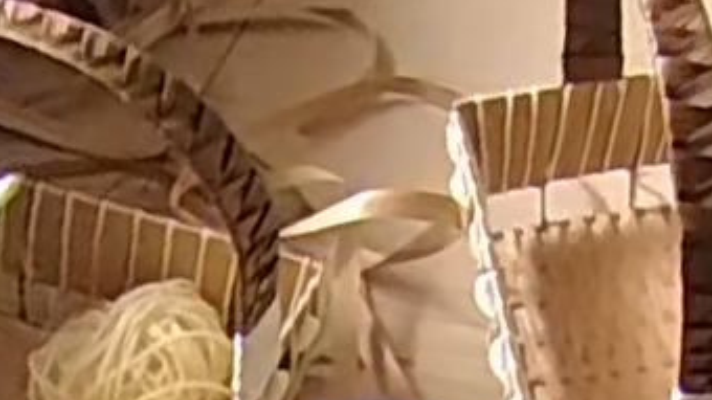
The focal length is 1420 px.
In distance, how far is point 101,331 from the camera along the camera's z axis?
1065mm

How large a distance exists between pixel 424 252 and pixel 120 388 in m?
0.309

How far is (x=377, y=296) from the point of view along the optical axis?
1232 millimetres

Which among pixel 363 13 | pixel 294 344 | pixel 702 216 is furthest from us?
pixel 363 13

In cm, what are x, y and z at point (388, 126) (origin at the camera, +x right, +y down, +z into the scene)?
(3.3, -7.4, 143.8)

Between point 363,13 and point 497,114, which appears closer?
point 497,114

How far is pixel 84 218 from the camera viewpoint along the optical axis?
1.127 meters

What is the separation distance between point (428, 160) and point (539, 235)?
235mm

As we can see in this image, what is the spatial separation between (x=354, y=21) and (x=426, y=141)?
15.6 centimetres

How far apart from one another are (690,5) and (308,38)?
0.753m

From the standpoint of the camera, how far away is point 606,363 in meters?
1.161

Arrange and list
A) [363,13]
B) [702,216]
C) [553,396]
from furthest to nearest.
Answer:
[363,13] → [553,396] → [702,216]

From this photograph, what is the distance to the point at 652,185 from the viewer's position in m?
1.272

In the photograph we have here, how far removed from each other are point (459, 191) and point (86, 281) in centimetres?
31.3

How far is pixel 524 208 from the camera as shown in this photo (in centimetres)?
126.5

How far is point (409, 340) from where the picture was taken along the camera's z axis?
3.982ft

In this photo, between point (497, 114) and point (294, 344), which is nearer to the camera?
point (294, 344)

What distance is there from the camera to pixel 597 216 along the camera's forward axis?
1295mm

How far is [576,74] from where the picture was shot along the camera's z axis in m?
1.177

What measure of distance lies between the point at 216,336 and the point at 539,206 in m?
0.349

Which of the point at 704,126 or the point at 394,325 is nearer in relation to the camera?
the point at 704,126

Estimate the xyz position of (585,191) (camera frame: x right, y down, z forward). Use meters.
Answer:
(0.208, -0.007, 1.273)

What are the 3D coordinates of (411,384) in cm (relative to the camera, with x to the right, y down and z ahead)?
(4.6, 15.3, 117.8)
